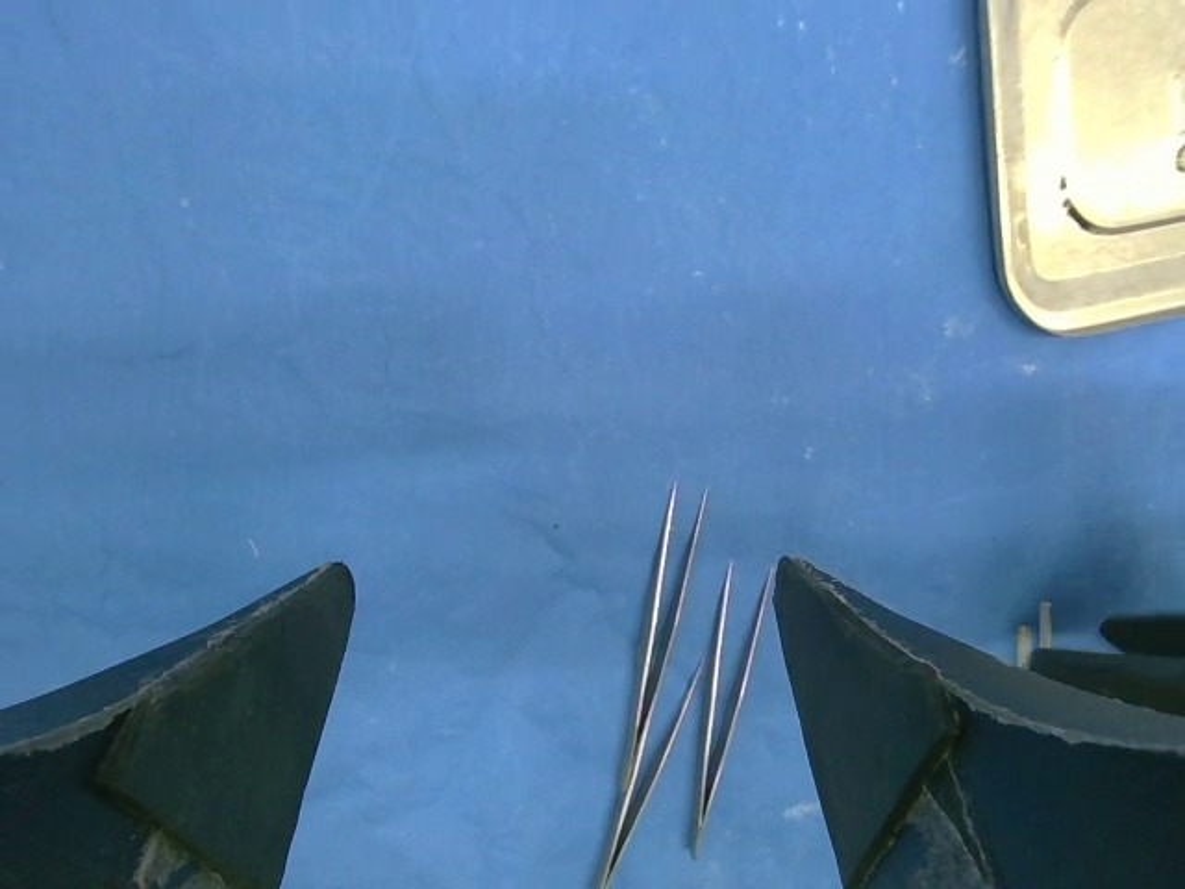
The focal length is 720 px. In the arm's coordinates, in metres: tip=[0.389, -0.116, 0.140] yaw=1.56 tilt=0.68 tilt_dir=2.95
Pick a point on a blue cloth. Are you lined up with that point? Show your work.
Blue cloth: pixel (393, 287)
Going straight down, the gripper lands at: (529, 465)
Offset right in the picture ≈ -0.045 m
Offset up in the picture ≈ 0.061 m
Picture right, in the arm's axes = (cos(yaw), sin(yaw)) = (cos(1.56), sin(1.56)) = (0.011, 1.000)
Picture up, in the arm's axes = (-sin(yaw), cos(yaw)) = (-1.000, 0.011)
Move = offset right × picture right + offset up × picture up = -0.045 × (0.011, 1.000) + 0.061 × (-1.000, 0.011) = (-0.061, -0.044) m
Target = tip + move = (0.389, -0.116) + (-0.061, -0.044) = (0.328, -0.160) m
Distance to move = √((-0.061)² + (-0.044)²) = 0.075 m
Lined up (within 0.02 m)? 0.075 ≥ 0.02, so no
